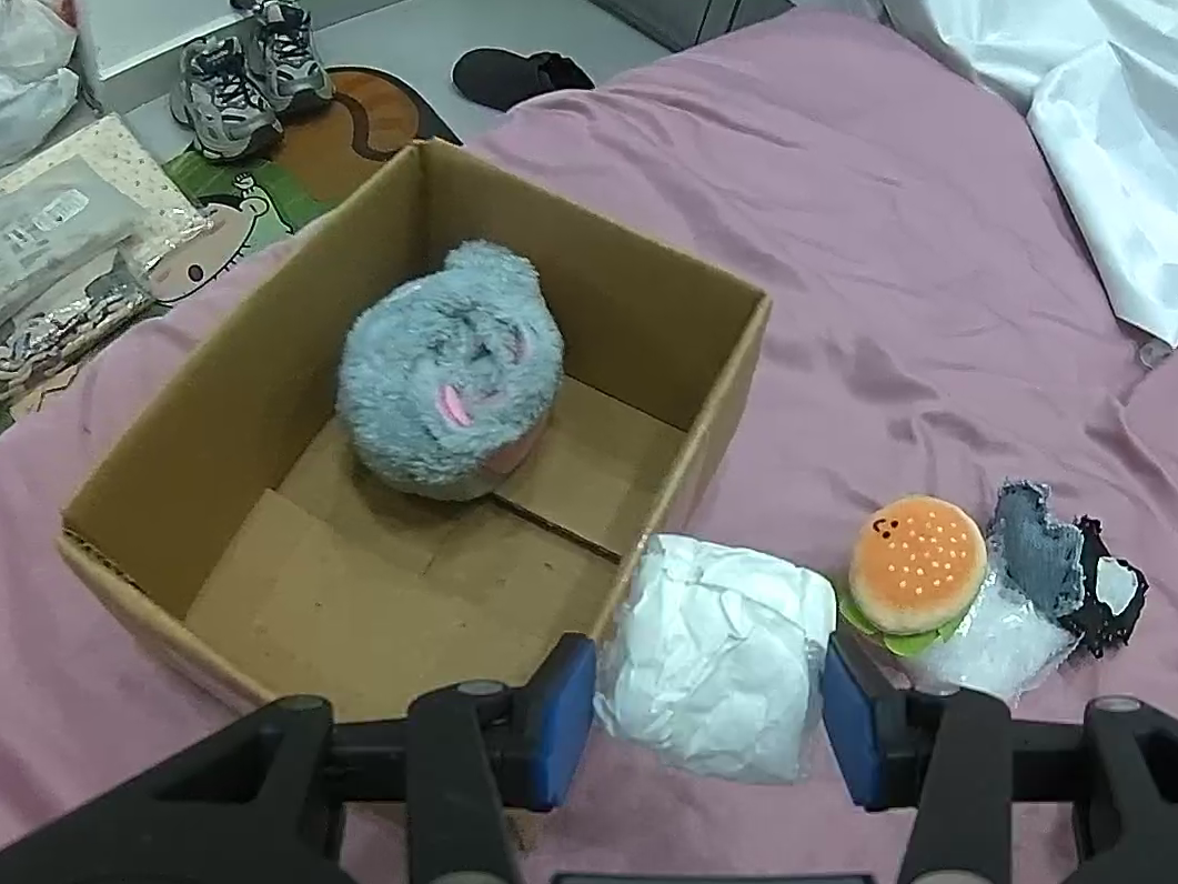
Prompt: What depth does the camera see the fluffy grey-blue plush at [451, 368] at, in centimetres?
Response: 26.6 centimetres

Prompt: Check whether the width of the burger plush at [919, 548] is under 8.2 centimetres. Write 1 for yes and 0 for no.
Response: 1

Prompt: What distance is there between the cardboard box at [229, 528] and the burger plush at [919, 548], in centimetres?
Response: 25.0 centimetres

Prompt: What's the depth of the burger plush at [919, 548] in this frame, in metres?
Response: 0.284 metres

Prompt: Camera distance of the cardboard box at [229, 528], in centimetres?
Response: 26.5 centimetres

